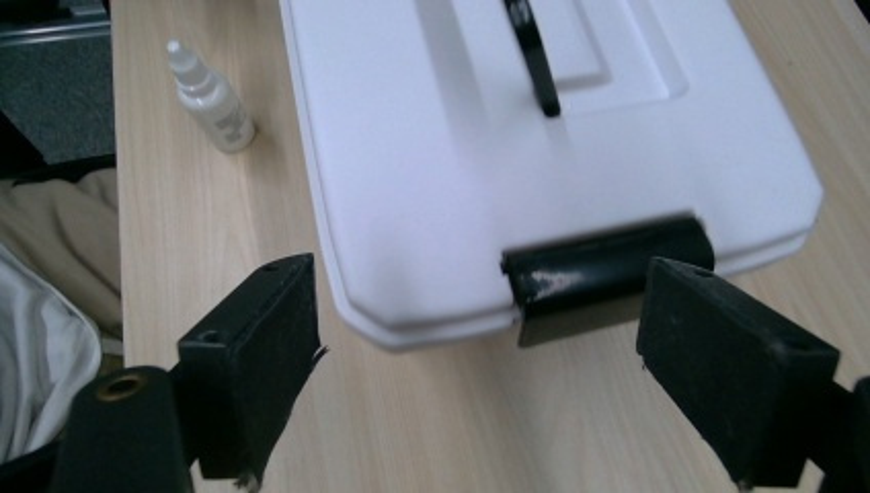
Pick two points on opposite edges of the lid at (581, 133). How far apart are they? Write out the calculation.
Real size ≈ 17.7 cm
Endpoints: (311, 180), (780, 99)
Apparent size = √((780 − 311)² + (180 − 99)²) = 476 px
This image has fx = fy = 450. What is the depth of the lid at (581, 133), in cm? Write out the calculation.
Depth = focal length × real size ÷ apparent size = 450 × 17.7 ÷ 476 = 16.7 cm
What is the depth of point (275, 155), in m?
0.311
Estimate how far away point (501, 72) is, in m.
0.165
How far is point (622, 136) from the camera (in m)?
0.160
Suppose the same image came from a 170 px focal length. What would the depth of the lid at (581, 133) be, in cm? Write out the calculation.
Depth = focal length × real size ÷ apparent size = 170 × 17.7 ÷ 476 = 6.3 cm
